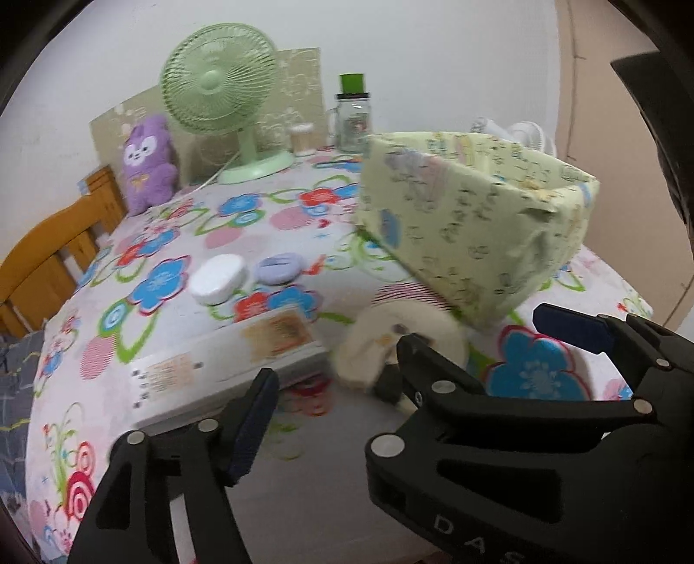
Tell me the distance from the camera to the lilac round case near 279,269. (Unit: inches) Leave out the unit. 8.3
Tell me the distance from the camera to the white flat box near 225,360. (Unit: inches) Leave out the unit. 5.1
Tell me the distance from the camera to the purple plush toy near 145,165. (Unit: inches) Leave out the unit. 14.7
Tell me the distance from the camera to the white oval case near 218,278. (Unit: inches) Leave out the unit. 7.9
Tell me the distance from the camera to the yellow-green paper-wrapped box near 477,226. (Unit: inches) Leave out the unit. 5.0
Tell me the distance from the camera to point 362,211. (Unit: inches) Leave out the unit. 9.1
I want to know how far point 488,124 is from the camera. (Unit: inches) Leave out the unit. 21.0
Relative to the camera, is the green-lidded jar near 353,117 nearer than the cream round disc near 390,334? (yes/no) No.
